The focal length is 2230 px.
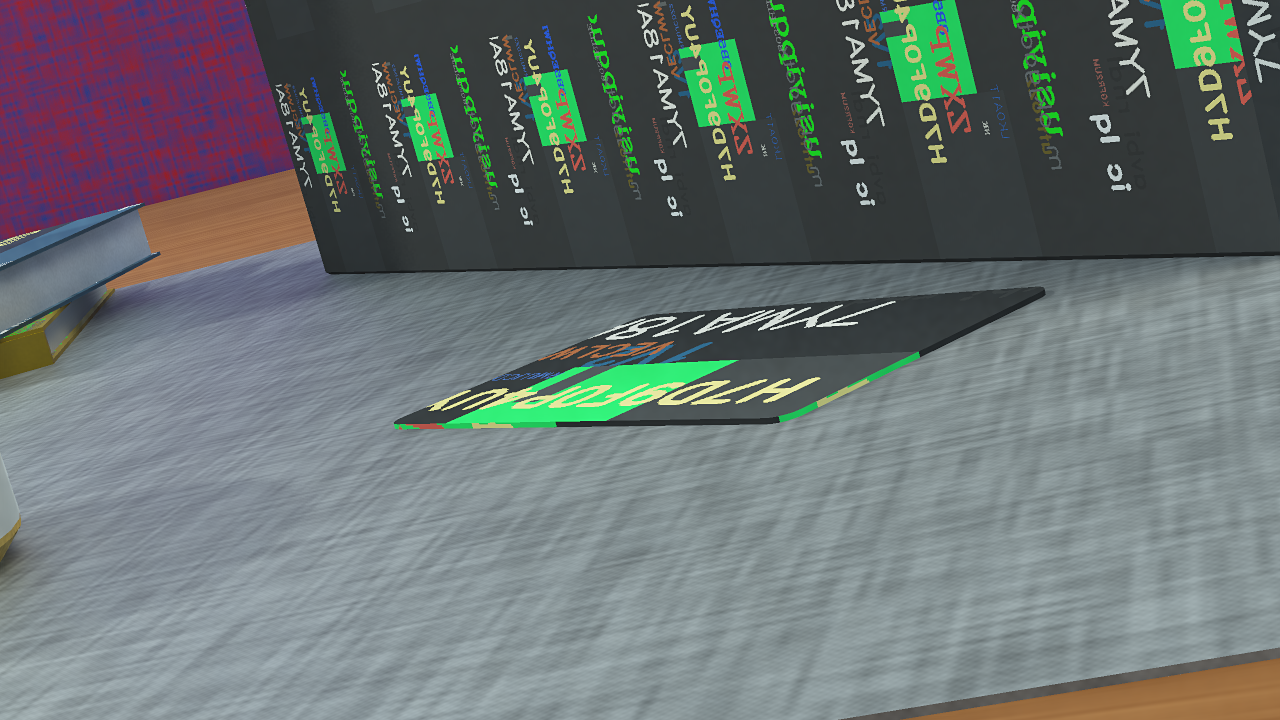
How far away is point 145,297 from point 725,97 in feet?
0.958

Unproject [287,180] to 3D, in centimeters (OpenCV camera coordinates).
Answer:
(-15.3, -7.8, 96.8)

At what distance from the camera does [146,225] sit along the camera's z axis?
930 millimetres

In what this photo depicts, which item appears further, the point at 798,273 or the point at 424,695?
the point at 798,273

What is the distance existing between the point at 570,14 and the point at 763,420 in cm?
16.4

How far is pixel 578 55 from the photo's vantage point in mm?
418

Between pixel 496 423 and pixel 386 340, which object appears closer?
pixel 496 423

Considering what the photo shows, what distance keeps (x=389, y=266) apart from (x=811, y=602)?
0.336 meters

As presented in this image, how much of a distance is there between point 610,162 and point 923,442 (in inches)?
7.38

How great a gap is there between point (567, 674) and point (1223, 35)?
13.4 centimetres

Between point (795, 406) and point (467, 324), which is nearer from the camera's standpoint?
point (795, 406)

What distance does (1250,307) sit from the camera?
0.864ft

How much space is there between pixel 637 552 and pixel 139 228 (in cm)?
43.2

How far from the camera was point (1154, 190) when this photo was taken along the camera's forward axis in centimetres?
30.0

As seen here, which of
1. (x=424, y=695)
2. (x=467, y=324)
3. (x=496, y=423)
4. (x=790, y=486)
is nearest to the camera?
(x=424, y=695)

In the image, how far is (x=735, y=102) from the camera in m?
0.379

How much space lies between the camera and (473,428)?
318 millimetres

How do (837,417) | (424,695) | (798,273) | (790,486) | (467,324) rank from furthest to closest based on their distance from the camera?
(467,324) > (798,273) > (837,417) > (790,486) > (424,695)

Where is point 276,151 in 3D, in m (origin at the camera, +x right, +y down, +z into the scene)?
(-0.170, -0.097, 1.042)

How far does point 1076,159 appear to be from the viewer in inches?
12.26

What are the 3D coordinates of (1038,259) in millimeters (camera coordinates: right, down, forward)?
(58, -15, 326)

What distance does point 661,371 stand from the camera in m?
0.317

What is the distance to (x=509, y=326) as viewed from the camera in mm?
400
